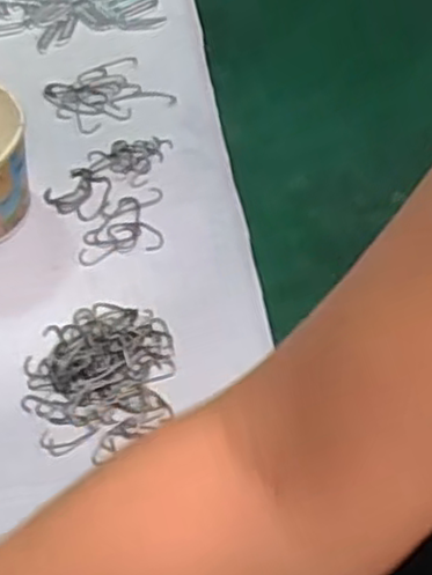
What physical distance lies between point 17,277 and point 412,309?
0.338 m

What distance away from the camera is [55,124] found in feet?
1.969

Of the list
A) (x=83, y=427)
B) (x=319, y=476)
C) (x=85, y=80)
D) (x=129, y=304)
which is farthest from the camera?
(x=85, y=80)

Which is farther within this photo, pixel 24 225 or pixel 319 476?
pixel 24 225

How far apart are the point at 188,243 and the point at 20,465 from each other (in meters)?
0.183

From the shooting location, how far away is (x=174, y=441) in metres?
0.283

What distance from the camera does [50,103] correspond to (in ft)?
2.008

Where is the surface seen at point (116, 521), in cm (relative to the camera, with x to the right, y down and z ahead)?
(-3.4, 8.0, 27.3)

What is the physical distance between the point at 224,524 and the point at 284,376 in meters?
0.053

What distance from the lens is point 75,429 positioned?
18.12 inches

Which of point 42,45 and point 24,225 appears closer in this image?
point 24,225

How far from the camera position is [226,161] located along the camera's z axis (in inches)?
22.81

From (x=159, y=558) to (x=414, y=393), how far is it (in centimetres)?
10.2

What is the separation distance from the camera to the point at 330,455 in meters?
0.248

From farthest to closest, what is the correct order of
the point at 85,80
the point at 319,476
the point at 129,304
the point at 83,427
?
the point at 85,80, the point at 129,304, the point at 83,427, the point at 319,476

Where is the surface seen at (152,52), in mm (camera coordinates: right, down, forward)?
(-52, -184, 649)

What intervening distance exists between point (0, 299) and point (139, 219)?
0.109 metres

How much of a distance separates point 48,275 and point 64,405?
0.095 m

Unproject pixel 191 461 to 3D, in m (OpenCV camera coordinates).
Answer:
(-0.009, 0.059, 0.275)

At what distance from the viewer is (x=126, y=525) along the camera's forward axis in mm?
272

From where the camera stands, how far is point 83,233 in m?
0.543

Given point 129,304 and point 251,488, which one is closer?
point 251,488

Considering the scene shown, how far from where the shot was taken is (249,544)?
262 millimetres
